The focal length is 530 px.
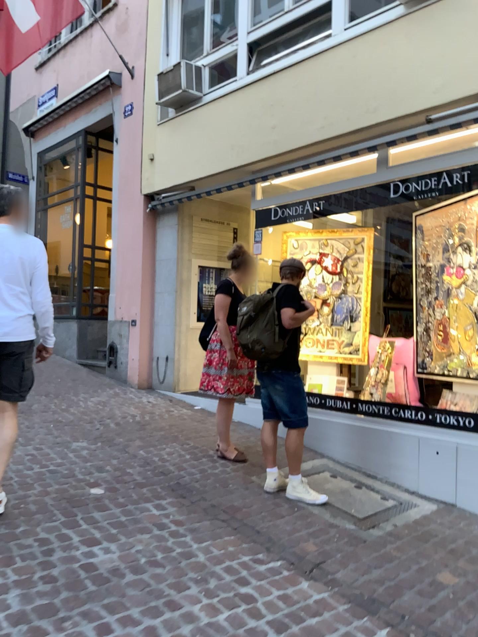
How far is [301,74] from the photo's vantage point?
470 cm

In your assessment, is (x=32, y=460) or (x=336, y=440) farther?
(x=336, y=440)

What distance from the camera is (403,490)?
4.01 meters

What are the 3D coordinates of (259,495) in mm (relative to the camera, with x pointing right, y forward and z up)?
(143, 3637, -1258)

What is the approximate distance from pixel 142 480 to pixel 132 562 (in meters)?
1.05

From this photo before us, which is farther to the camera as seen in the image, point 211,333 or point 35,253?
point 211,333

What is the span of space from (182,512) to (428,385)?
2508 mm

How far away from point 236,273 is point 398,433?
1805 mm

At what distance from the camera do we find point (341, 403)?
4.67m

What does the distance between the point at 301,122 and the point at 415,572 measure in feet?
11.9

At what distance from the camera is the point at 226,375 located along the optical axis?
4246 mm

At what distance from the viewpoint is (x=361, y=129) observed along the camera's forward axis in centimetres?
430

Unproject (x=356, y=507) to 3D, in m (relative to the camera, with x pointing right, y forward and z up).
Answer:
(0.80, 3.59, -1.33)

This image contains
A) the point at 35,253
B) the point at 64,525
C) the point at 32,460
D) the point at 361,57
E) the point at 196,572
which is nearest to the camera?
the point at 196,572

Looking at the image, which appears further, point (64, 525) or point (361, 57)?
point (361, 57)

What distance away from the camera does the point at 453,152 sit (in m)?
4.07

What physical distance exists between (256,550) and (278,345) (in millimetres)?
1340

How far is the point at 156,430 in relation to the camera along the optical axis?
4770 mm

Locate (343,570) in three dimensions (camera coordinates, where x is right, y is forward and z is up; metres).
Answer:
(0.56, 2.81, -1.37)

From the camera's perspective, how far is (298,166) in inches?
189

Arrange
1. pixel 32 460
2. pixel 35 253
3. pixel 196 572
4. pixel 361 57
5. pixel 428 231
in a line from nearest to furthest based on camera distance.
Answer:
pixel 196 572
pixel 35 253
pixel 32 460
pixel 361 57
pixel 428 231

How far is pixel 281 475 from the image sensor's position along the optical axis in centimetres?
383

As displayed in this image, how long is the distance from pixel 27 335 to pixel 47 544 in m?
1.11
